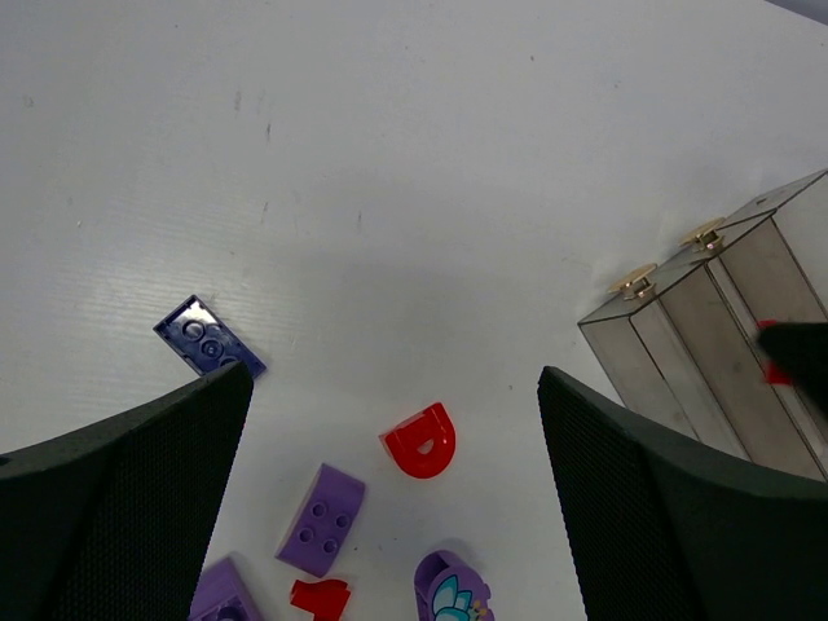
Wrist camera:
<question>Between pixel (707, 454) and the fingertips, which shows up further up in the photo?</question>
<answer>The fingertips.</answer>
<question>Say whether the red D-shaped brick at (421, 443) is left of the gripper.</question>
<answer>No.</answer>
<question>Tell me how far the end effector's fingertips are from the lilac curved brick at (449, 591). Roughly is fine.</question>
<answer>22 cm.</answer>
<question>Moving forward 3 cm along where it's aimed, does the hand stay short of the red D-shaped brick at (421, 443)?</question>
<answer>Yes.</answer>
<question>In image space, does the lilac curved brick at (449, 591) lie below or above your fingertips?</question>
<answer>Below.</answer>
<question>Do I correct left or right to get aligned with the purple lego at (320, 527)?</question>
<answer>Left.</answer>
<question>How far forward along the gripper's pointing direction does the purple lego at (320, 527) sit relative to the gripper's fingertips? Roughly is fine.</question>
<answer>1 cm.</answer>
